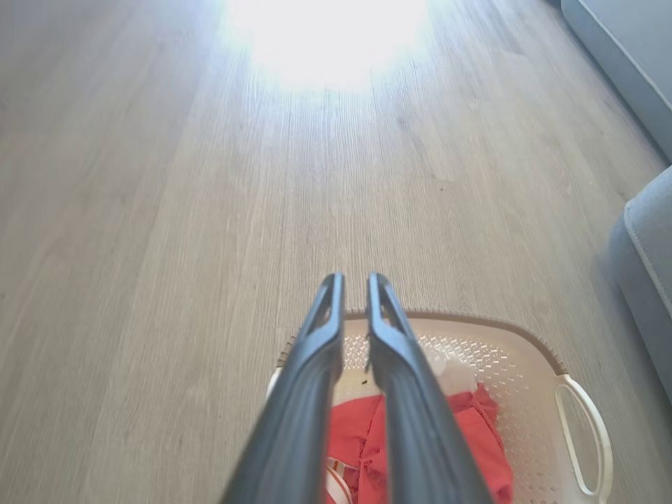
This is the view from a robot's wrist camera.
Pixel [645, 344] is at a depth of 0.509 m.
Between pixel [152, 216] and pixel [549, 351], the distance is 0.563 m.
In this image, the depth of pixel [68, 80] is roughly 0.663 m.
